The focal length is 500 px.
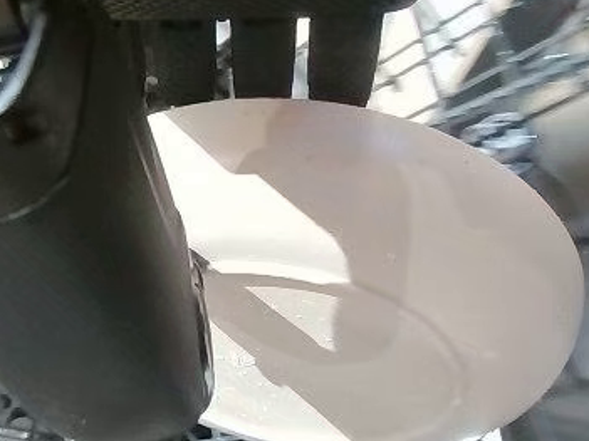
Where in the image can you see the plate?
(376, 300)

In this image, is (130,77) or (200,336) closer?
(130,77)

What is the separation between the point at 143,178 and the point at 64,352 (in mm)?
27

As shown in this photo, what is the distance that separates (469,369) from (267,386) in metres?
0.067

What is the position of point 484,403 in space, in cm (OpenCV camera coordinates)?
(5.5, 5.4, 16.5)

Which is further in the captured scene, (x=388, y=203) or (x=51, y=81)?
(x=388, y=203)

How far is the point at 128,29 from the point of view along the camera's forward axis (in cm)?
7.8

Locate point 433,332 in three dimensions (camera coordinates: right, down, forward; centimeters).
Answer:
(3.5, 2.9, 13.9)

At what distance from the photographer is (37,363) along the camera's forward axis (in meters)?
0.066

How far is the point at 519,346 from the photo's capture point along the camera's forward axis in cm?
14.6

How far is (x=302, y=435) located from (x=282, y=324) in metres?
0.082

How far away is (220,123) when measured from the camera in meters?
0.114

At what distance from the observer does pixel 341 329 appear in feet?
0.471

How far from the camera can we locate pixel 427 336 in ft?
0.461

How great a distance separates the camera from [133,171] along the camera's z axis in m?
0.061

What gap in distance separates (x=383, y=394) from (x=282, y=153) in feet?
0.326

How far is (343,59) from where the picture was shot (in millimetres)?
116

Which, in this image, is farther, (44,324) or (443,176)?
(443,176)
